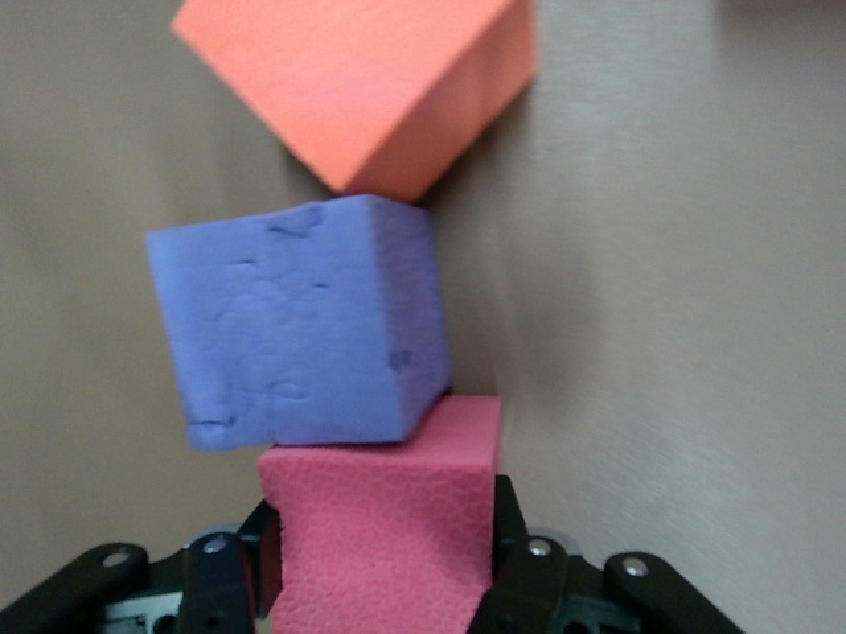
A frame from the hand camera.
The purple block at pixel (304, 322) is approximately 7.9 cm in width.
